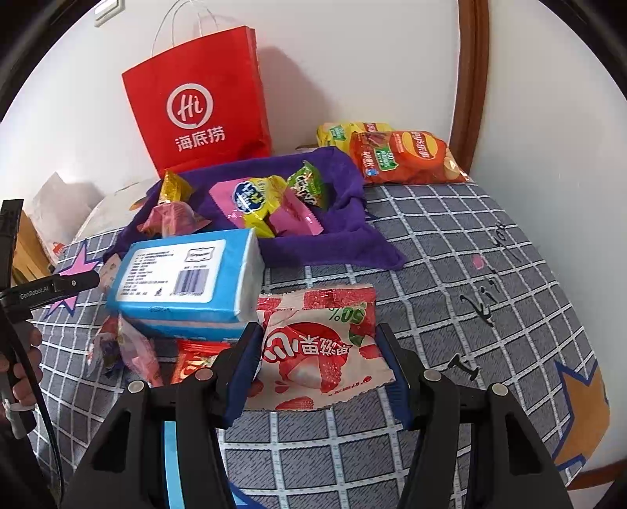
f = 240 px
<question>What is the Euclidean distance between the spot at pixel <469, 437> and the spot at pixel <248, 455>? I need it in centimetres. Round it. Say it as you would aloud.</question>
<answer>seventeen centimetres</answer>
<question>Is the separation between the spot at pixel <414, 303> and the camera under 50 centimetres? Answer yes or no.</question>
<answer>yes</answer>
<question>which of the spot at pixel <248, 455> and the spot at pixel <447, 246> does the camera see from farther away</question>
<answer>the spot at pixel <447, 246></answer>
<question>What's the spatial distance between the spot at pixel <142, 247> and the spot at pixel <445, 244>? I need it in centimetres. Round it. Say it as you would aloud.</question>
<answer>thirty-four centimetres</answer>
